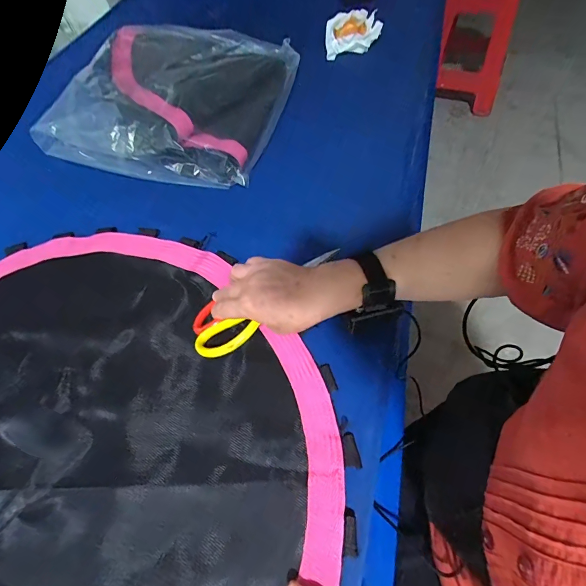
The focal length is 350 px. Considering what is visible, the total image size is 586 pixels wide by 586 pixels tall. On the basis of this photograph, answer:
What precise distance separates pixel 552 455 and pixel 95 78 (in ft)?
2.608

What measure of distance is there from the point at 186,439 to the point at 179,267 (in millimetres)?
250

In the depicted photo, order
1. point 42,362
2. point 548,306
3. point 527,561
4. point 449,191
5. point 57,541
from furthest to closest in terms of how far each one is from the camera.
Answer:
point 449,191 → point 42,362 → point 57,541 → point 548,306 → point 527,561

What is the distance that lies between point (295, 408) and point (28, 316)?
410 millimetres

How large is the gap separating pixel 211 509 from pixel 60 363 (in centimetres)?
27.7

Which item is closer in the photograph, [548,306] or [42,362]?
[548,306]

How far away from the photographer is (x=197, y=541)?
352 mm

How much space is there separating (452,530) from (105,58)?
0.950m

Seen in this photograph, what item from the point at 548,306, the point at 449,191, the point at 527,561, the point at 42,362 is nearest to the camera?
the point at 527,561

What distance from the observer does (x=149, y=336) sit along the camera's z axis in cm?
47.8

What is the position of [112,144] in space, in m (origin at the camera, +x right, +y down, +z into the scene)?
(-0.314, -0.258, 0.611)

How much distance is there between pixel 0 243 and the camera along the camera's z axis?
64.7 centimetres

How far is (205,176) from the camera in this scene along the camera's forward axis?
62.5cm

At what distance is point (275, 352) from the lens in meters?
0.444

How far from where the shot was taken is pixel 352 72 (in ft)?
2.776

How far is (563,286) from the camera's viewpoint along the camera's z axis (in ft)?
0.957

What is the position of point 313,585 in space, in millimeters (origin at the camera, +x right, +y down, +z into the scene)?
(19, 267, 322)

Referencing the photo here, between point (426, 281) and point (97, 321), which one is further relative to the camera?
point (97, 321)

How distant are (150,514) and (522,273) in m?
0.440

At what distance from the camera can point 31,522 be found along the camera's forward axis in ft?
1.219

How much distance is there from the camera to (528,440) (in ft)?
0.758

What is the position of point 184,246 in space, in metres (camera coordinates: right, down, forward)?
(-0.168, -0.072, 0.545)
